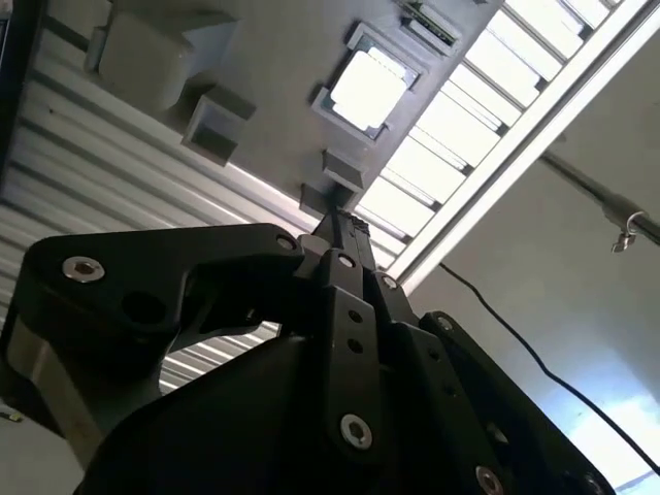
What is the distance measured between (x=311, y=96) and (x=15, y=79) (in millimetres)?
204

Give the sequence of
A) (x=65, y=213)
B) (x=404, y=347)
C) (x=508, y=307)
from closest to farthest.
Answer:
1. (x=404, y=347)
2. (x=65, y=213)
3. (x=508, y=307)

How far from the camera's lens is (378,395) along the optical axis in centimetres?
7.3

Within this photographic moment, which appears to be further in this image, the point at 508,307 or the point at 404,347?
the point at 508,307

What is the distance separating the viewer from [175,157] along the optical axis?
32.6 centimetres

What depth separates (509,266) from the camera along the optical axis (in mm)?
1381

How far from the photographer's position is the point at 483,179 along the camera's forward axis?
340 millimetres

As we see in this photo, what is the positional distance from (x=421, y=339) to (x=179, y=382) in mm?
430

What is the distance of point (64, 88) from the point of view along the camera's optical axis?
0.297m

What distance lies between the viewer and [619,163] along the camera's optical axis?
1213 mm

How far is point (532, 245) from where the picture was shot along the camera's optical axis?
1.338 meters

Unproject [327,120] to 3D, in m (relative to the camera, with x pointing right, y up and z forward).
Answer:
(-0.001, 0.095, 0.305)

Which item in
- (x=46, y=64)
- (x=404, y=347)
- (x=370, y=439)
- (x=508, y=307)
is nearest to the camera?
(x=370, y=439)

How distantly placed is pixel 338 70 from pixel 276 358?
254mm

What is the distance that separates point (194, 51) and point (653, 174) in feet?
4.914

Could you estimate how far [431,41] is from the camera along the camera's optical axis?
0.256 metres

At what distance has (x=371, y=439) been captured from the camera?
0.063 metres

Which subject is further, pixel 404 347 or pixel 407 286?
pixel 407 286

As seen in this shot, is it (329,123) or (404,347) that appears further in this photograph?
(329,123)

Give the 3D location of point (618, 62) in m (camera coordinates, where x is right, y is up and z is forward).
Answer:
(0.208, 0.133, 0.290)

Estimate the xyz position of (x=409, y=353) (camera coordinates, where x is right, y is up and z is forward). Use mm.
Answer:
(18, -23, 89)

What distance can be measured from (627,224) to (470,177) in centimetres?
24.6

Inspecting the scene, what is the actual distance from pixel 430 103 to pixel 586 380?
6.012 feet
